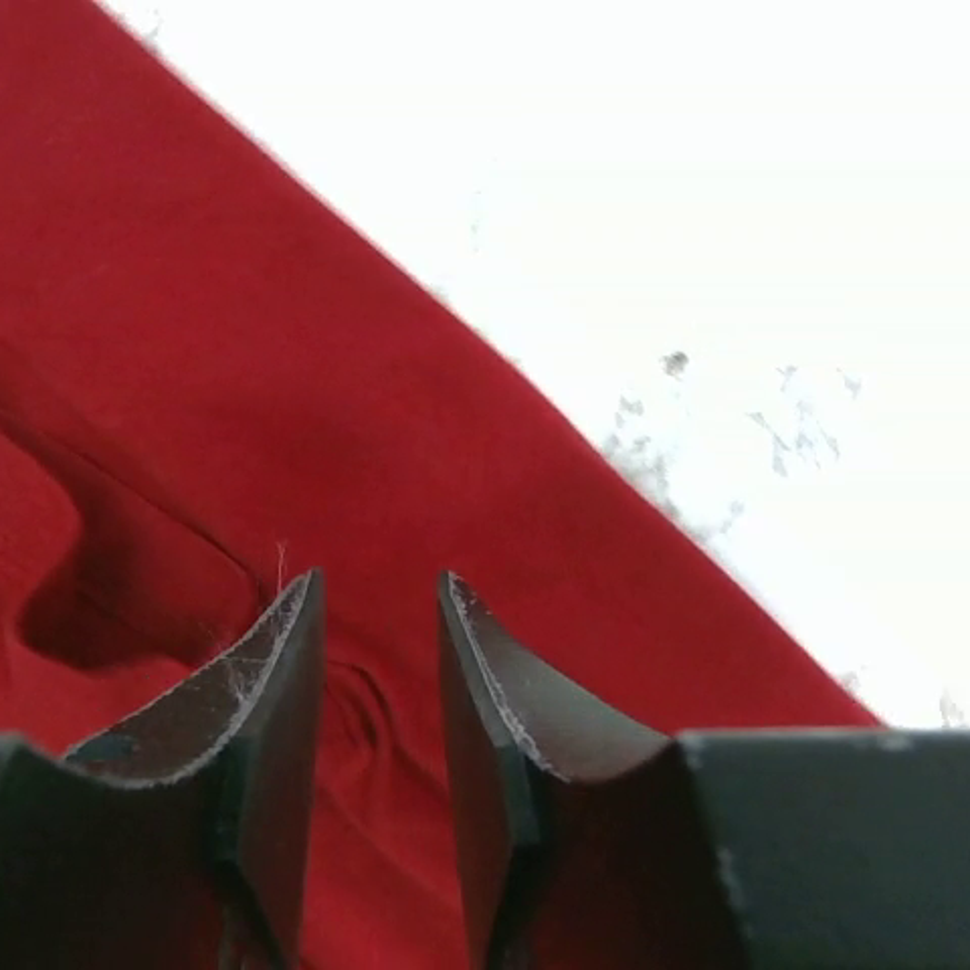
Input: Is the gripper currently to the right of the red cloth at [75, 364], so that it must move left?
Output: yes
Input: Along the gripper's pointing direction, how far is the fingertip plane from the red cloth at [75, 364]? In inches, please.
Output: 2.3
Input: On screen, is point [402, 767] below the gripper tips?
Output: yes
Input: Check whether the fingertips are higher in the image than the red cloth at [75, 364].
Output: no
